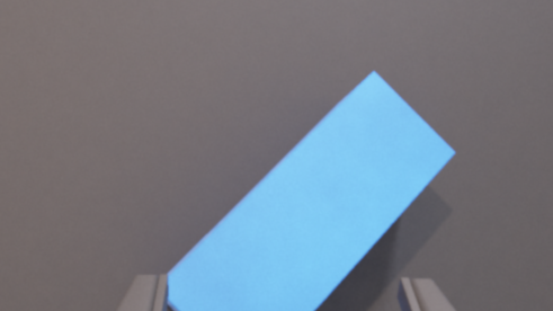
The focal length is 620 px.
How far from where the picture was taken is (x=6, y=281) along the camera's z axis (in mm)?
254

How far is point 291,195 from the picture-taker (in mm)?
240

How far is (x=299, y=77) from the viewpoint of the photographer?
302mm

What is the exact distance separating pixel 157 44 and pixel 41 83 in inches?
2.20

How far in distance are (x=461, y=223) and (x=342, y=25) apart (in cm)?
11.3

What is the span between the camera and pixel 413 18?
323 mm

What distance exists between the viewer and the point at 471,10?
0.33 m

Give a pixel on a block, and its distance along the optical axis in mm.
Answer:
(306,222), 239 mm

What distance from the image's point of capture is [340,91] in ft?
1.00

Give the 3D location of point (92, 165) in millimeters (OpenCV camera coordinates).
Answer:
(-82, 4, 272)

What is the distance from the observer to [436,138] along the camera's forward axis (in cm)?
25.9

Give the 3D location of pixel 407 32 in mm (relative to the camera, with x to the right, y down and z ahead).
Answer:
(67, -63, 321)

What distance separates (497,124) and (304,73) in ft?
0.34

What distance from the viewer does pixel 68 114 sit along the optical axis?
0.27 meters
